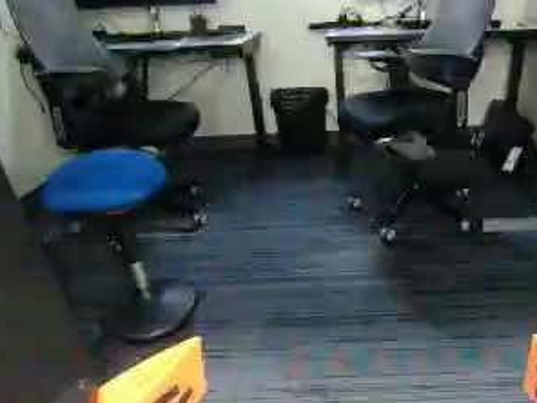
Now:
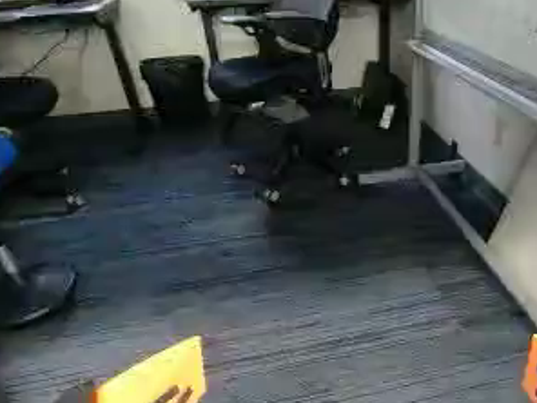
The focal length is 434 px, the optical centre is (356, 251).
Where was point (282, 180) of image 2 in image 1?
[398, 218]
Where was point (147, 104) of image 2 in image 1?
[272, 131]
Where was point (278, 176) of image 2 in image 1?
[395, 214]
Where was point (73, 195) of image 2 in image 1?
[199, 213]
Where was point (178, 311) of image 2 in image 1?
[289, 347]
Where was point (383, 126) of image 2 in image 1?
[507, 168]
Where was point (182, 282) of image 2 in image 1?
[294, 316]
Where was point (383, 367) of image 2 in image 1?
out of view
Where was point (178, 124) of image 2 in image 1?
[297, 152]
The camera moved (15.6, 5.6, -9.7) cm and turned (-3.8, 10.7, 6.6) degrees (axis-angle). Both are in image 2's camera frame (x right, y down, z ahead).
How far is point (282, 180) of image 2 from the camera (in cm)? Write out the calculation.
Same point in image 1: (398, 218)
Lens distortion: small
With the camera's turn undone = (398, 218) rotated by (3.8, -10.7, -6.6) degrees = (311, 189)
Disparity in x = 311 - 282 = 29 px
Pixels from centre = 311 - 356 = -45 px
Depth = (focal length * move right - pixels from centre * move ahead) / disparity = (434 * 15.6 - (-45) * (-9.7)) / 29 = (6770.4 - 436.5) / 29 = 6333.9 / 29 = 218.4 cm
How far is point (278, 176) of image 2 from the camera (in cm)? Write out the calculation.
Same point in image 1: (395, 214)
Lens distortion: small
With the camera's turn undone = (395, 214) rotated by (3.8, -10.7, -6.6) degrees = (308, 185)
Disparity in x = 308 - 278 = 30 px
Pixels from centre = 308 - 356 = -48 px
Depth = (focal length * move right - pixels from centre * move ahead) / disparity = (434 * 15.6 - (-48) * (-9.7)) / 30 = (6770.4 - 465.6) / 30 = 6304.8 / 30 = 210.2 cm
